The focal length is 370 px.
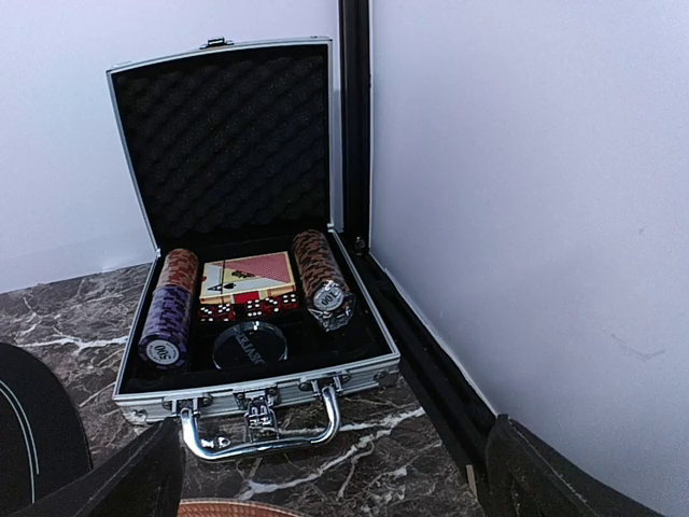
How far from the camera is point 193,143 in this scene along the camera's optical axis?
1.062 ft

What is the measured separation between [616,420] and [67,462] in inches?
14.29

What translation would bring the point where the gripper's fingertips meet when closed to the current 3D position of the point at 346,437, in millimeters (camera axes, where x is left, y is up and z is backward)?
(-7, -67, -133)

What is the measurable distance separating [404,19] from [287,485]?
0.38 m

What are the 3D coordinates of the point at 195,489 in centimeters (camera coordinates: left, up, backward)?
(8.7, -14.4, -18.9)

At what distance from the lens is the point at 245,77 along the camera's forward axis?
0.976 ft

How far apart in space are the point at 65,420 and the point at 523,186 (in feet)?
1.24

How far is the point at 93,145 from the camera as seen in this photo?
355 millimetres

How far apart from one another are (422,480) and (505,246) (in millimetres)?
167

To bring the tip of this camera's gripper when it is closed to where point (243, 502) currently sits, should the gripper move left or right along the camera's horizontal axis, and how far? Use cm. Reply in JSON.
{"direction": "left", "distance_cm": 4.6}

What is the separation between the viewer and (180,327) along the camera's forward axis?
0.27 m

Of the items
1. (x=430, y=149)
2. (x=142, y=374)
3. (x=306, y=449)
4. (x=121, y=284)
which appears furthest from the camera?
(x=121, y=284)

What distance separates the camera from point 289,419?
240mm

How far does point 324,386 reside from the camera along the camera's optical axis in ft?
0.78

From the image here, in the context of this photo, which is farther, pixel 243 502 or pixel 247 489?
pixel 247 489

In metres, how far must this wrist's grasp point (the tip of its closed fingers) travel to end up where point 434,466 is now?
0.15

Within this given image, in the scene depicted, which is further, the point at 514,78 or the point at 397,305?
the point at 397,305

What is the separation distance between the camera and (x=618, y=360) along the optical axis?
0.16 meters

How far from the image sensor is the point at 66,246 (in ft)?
1.32

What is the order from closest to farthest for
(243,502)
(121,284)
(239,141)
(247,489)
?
(243,502) < (247,489) < (239,141) < (121,284)

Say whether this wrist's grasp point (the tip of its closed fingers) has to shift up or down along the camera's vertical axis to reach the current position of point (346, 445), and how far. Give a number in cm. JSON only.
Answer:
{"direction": "down", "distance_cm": 7.0}

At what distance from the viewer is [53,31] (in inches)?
10.67

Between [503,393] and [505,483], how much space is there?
210mm

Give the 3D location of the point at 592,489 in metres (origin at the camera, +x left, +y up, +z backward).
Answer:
(-0.052, -0.046, -0.052)

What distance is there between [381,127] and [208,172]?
19.3cm

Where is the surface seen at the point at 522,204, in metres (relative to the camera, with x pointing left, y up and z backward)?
(-0.122, 0.036, -0.216)

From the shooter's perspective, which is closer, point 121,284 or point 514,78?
point 514,78
